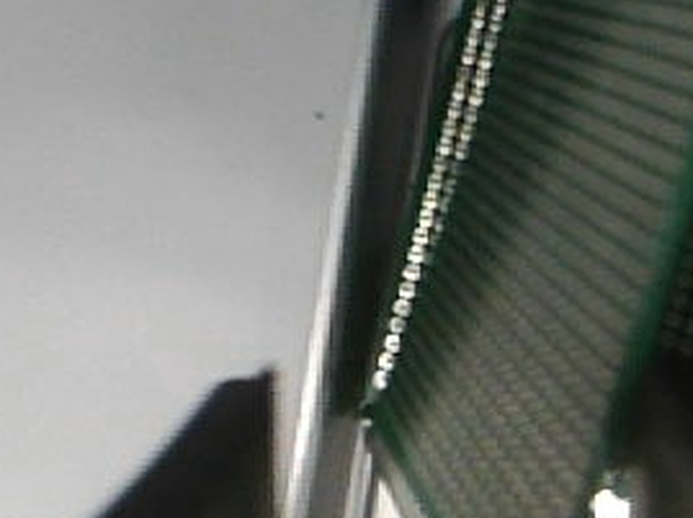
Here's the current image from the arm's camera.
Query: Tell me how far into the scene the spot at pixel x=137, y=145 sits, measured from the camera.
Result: Around 19.9 cm
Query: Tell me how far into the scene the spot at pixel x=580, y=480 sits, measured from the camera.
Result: Around 12.0 cm
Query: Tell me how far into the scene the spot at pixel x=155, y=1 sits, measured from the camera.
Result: Around 19.6 cm
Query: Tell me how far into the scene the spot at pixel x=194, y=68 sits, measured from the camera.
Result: Around 19.4 cm
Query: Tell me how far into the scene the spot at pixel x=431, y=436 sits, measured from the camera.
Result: Around 15.7 cm
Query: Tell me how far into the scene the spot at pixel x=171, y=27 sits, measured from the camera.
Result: Around 19.5 cm
